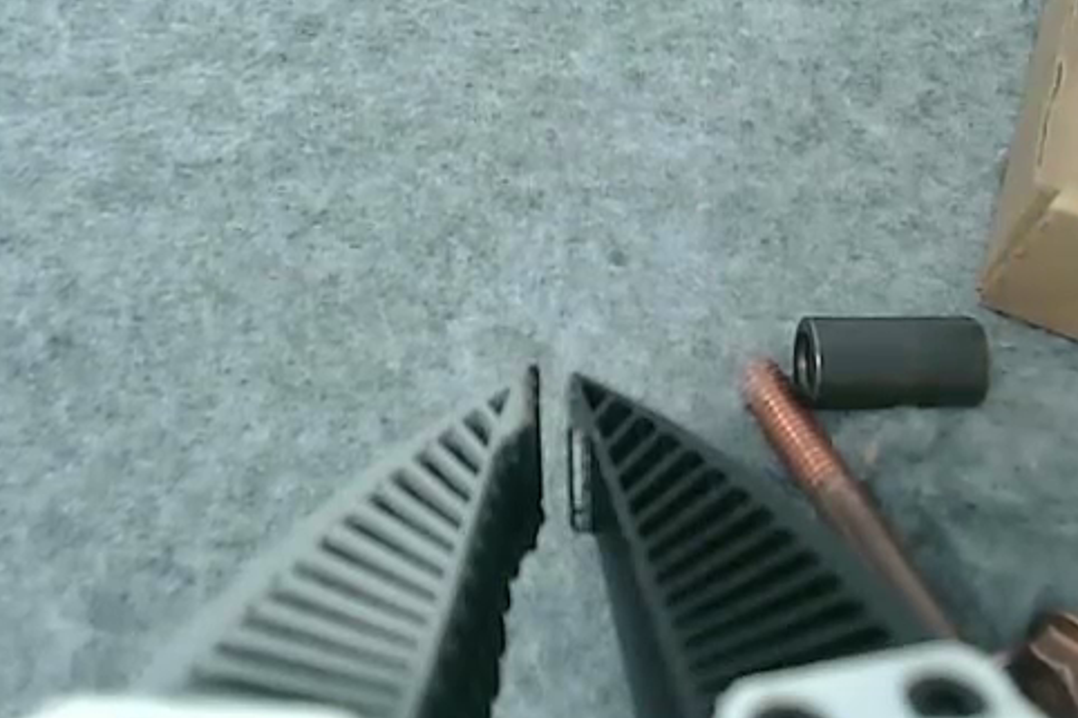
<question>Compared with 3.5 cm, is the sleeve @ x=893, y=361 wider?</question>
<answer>no</answer>
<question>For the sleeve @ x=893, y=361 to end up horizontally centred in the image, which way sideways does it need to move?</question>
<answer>left</answer>
